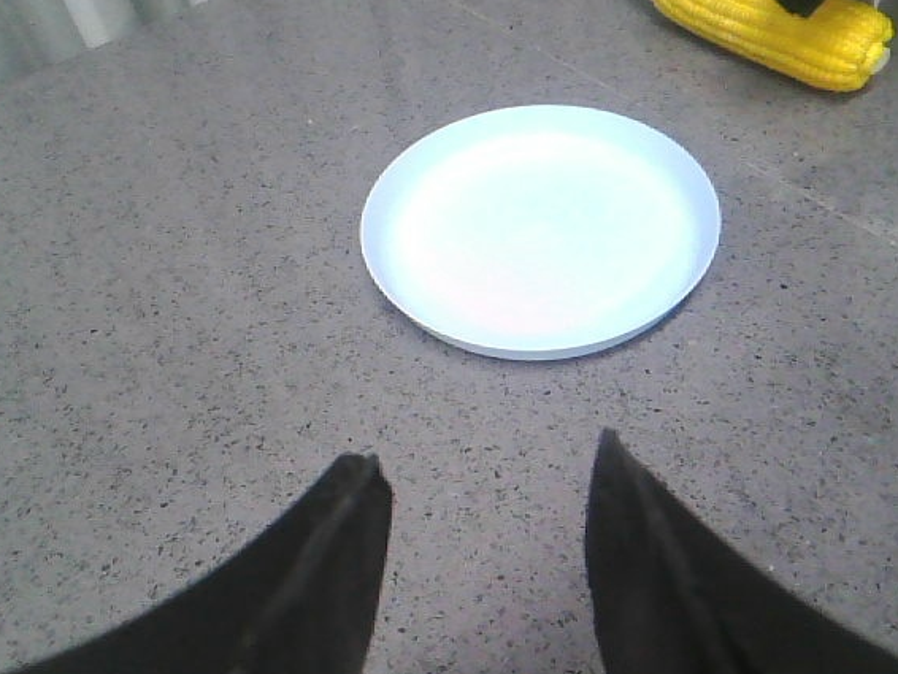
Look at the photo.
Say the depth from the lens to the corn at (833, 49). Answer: 45cm.
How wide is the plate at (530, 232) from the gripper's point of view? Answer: 18cm.
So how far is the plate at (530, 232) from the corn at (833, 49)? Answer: 21cm.
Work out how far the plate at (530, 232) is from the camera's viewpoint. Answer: 42cm.
